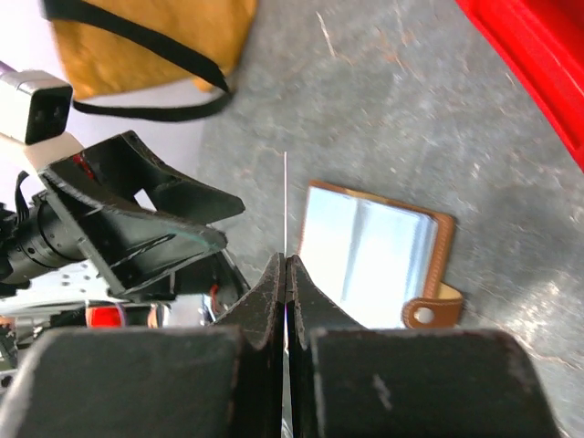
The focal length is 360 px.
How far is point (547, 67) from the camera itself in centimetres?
14.2

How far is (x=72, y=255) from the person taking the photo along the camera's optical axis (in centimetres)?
28.0

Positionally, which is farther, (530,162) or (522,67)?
(530,162)

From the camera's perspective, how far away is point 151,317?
1.008 meters

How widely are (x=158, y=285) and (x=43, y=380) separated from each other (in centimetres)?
48.6

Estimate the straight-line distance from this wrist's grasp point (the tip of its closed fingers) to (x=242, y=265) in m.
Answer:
0.363

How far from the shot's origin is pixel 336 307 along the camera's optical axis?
9.0 cm

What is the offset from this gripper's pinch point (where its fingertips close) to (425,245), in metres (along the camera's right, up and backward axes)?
(0.088, 0.002, -0.078)

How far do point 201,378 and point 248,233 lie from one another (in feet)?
1.510

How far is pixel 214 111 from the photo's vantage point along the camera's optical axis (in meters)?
0.595

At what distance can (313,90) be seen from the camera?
1.198ft

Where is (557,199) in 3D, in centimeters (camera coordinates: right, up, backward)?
(13.0, 1.0, -17.2)

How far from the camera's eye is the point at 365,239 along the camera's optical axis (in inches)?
10.78

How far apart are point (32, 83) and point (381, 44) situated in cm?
25.2

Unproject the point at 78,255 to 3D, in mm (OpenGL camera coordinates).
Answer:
(-168, -28, -280)

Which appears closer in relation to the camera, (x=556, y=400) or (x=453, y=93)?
(x=556, y=400)

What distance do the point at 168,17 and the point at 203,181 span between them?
0.289 metres

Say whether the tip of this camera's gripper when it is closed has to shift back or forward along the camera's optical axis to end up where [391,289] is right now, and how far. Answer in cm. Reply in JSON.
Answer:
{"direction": "forward", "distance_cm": 9.9}

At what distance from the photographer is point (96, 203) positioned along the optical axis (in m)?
0.225

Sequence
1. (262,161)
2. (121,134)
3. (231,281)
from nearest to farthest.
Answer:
(121,134) → (262,161) → (231,281)

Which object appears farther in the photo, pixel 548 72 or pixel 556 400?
pixel 556 400

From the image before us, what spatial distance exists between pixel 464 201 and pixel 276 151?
0.255 meters

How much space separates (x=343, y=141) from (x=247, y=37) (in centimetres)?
30.8

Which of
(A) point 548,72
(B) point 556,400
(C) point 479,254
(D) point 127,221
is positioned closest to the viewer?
(A) point 548,72

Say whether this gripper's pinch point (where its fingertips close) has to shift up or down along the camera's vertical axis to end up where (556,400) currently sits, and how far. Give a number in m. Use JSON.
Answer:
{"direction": "down", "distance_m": 0.068}

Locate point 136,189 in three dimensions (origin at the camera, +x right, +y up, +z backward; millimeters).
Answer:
(-131, 26, -303)

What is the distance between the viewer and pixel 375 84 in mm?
286
